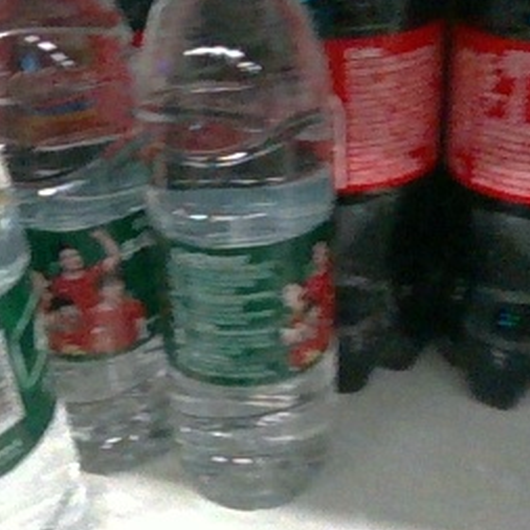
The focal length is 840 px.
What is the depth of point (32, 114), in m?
0.261
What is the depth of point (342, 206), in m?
0.318
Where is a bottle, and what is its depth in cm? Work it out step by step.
Position in the image: (235, 80)
Opposite edges: (151, 187), (331, 170)
Apparent span = sqrt((331 - 151)**2 + (187 - 170)**2) = 181 px
Physical span ~ 5.6 cm
Distance from the camera = focal length * physical span / apparent span = 840 * 5.6 / 181 = 26.0 cm
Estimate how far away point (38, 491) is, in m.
0.254
